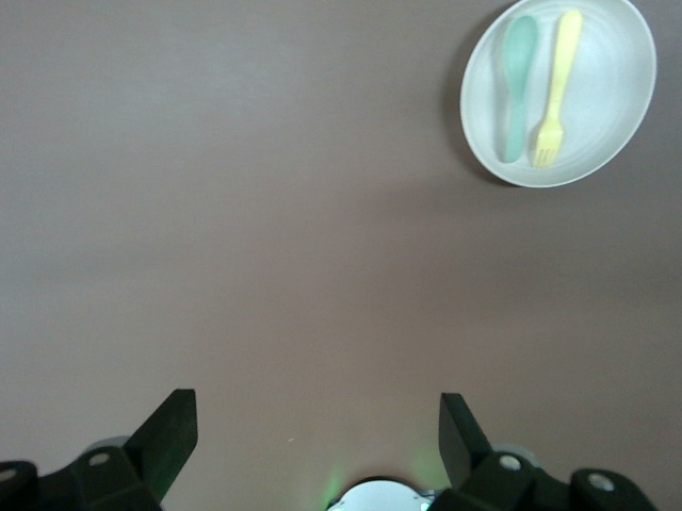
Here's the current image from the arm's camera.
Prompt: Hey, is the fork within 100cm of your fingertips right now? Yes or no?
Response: Yes

